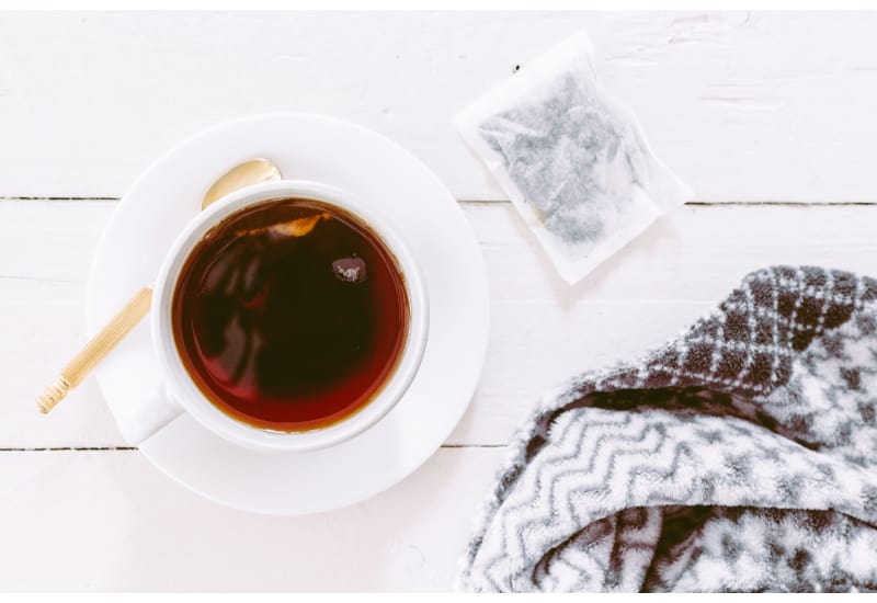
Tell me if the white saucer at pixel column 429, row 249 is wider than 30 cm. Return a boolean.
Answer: false
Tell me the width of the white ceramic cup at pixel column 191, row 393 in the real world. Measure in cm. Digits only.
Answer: 8.9
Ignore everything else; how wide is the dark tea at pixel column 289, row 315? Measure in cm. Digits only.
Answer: 8.2
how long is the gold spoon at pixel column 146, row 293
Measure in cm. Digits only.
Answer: 11.9
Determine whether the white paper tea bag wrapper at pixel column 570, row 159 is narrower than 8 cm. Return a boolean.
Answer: true
